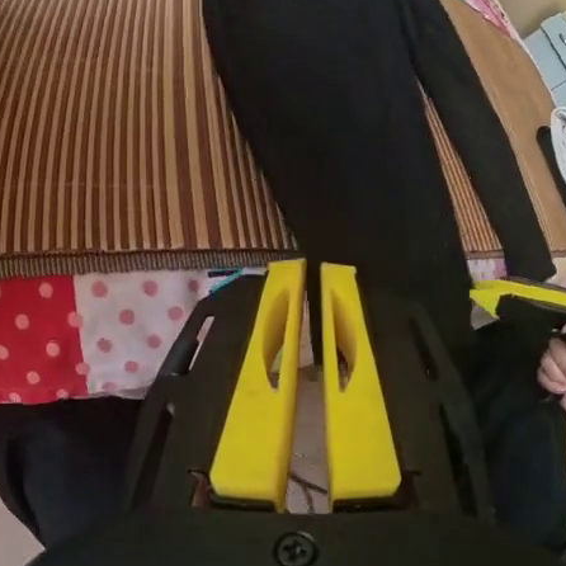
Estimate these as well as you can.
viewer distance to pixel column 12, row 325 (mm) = 181
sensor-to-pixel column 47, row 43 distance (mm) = 205
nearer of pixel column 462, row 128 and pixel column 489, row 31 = pixel column 462, row 128
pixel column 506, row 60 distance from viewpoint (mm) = 836
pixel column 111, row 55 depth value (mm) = 230
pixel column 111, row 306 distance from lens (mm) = 210
